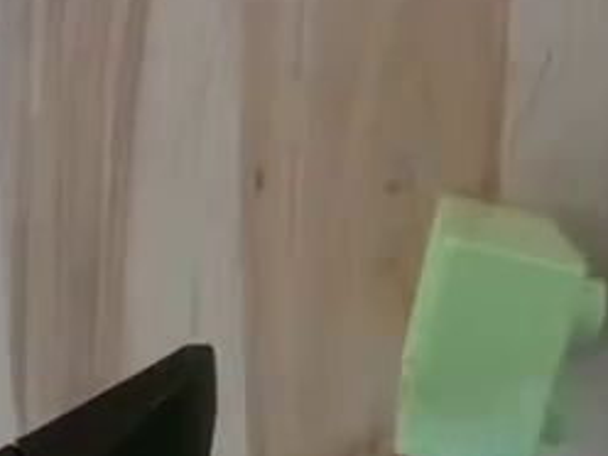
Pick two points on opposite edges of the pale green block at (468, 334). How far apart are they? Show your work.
Actual span ≈ 2.1 cm
Opposite edges: (410, 322), (564, 355)
Span in pixels = sqrt((564 - 410)^2 + (355 - 322)^2) = 157 px
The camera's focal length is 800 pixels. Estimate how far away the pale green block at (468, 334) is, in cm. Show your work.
Distance = focal length * actual span / span in pixels = 800 * 2.1 / 157 = 10.7 cm
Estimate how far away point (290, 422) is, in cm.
14.4
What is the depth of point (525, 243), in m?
0.109
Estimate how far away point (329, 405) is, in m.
0.142
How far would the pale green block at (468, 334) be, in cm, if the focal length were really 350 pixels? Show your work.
Distance = focal length * actual span / span in pixels = 350 * 2.1 / 157 = 4.7 cm
